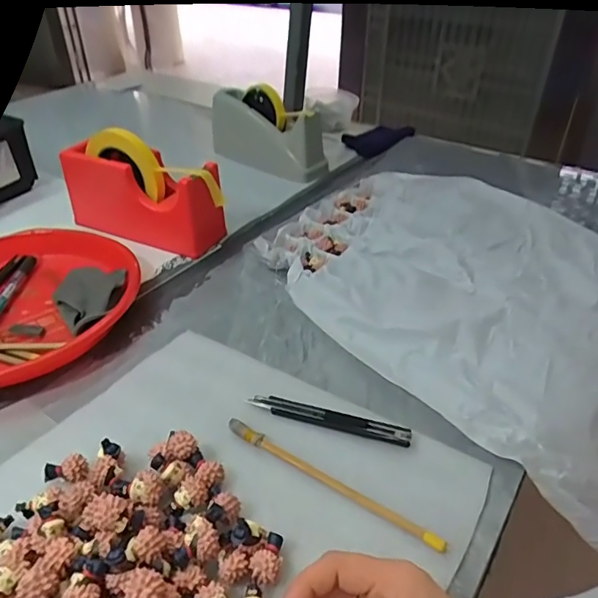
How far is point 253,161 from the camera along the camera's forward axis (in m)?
0.931

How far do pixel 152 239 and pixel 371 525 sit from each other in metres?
0.477

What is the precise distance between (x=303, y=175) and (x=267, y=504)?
0.623 meters

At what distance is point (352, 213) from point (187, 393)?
0.355 m

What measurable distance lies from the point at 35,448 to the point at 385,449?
28.3 centimetres

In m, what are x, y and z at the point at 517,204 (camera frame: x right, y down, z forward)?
(0.279, -0.122, 0.650)

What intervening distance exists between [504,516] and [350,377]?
0.533 feet

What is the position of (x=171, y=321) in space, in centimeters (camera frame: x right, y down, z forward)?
(-13.9, 2.4, 55.1)

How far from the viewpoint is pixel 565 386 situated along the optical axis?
41.4cm

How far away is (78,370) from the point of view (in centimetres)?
49.1

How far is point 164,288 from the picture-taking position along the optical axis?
0.610 metres

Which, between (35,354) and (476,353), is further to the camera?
(35,354)

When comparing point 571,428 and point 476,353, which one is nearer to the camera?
point 571,428

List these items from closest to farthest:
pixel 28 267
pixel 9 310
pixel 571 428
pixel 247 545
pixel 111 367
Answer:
1. pixel 247 545
2. pixel 571 428
3. pixel 111 367
4. pixel 9 310
5. pixel 28 267

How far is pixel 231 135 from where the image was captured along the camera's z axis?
3.076ft

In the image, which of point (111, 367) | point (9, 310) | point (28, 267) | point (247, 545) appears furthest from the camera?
point (28, 267)

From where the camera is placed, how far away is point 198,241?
641 mm

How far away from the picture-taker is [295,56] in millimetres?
1006

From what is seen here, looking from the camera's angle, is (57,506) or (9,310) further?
(9,310)

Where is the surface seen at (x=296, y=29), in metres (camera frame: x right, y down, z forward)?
(-0.005, -0.520, 0.981)

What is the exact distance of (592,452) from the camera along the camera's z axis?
0.394 meters

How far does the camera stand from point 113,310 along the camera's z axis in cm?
51.9

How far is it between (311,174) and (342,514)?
63.7 cm
